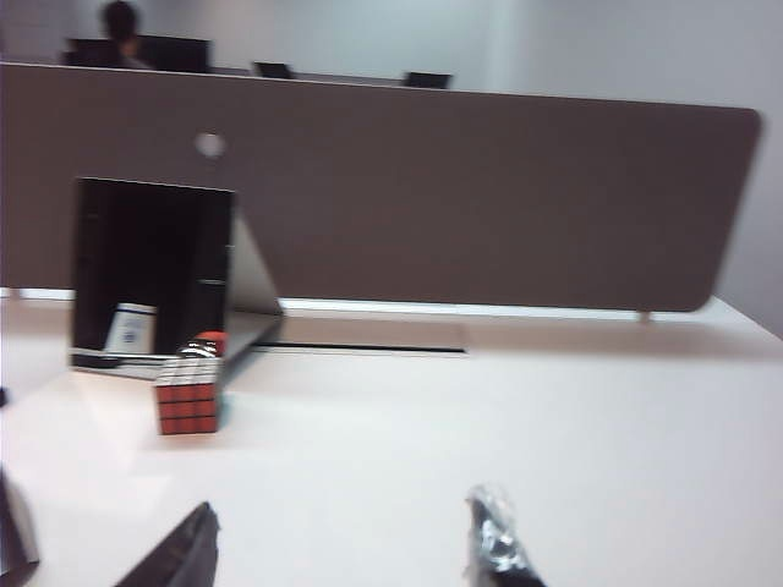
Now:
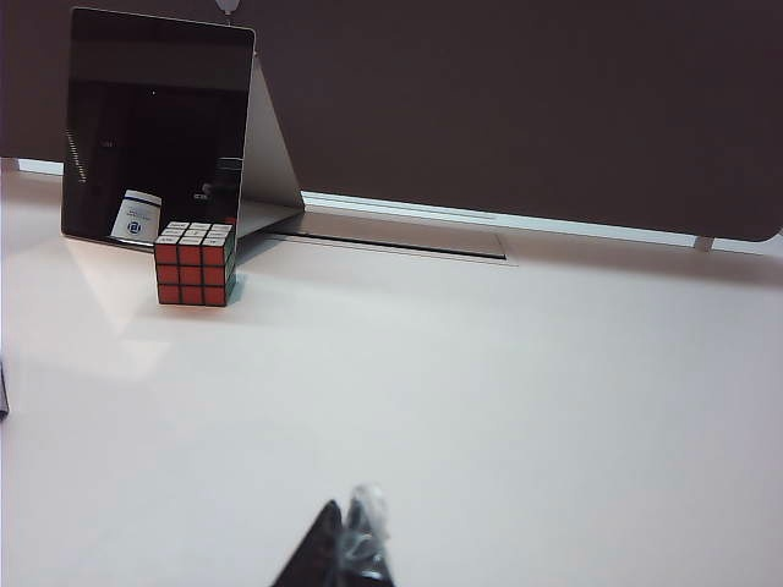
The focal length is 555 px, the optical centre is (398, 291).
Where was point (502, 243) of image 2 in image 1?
[464, 335]
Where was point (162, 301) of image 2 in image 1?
[161, 432]
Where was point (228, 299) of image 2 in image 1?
[219, 422]
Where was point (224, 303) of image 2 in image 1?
[216, 429]
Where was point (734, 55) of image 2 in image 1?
[650, 159]
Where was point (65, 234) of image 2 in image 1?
[71, 367]
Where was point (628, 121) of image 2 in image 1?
[564, 220]
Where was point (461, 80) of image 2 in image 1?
[416, 196]
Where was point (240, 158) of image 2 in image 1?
[224, 293]
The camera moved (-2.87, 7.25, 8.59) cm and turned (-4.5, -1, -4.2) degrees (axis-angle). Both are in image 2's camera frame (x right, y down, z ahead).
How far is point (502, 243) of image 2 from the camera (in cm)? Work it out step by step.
In image 1: (464, 335)
Lens distortion: small
Corrected for the turn = (464, 335) rotated by (4.5, 1, 4.2) degrees = (472, 296)
Shift in y = 296 − 243 = 53 px
Pixels from centre = 296 − 291 = 5 px
Depth = (focal length × move down − pixels from centre × move ahead) ÷ shift = (555 × 7.25 − 5 × 8.59) ÷ 53 = (4023.75 − 42.95) ÷ 53 = 3980.8 ÷ 53 = 75.1 cm
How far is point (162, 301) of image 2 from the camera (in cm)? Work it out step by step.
In image 1: (161, 432)
Lens distortion: small
Corrected for the turn = (161, 432) rotated by (4.5, 1, 4.2) degrees = (168, 369)
Shift in y = 369 − 301 = 68 px
Pixels from centre = 369 − 291 = 78 px
Depth = (focal length × move down − pixels from centre × move ahead) ÷ shift = (555 × 7.25 − 78 × 8.59) ÷ 68 = (4023.75 − 670.02) ÷ 68 = 3353.73 ÷ 68 = 49.3 cm
